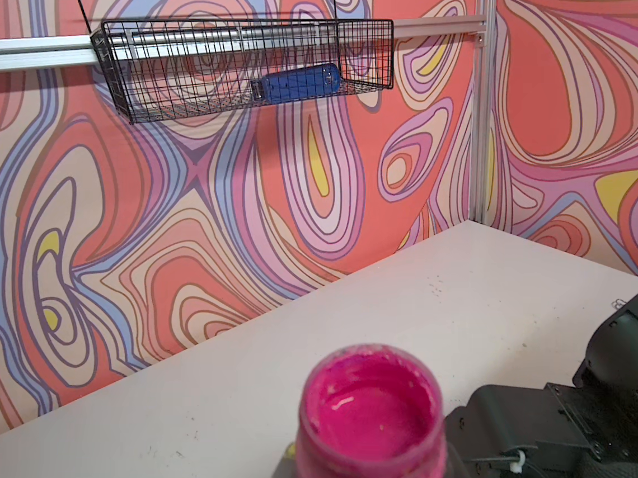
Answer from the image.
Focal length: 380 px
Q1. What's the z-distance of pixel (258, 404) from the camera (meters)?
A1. Approximately 0.546 meters.

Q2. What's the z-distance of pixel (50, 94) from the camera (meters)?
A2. Approximately 0.538 meters.

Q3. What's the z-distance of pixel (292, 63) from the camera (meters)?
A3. Approximately 0.666 meters.

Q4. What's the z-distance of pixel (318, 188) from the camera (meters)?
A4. Approximately 0.770 meters.

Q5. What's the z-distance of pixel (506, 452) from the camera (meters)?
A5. Approximately 0.166 meters.

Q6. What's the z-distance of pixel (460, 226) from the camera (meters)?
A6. Approximately 0.965 meters.

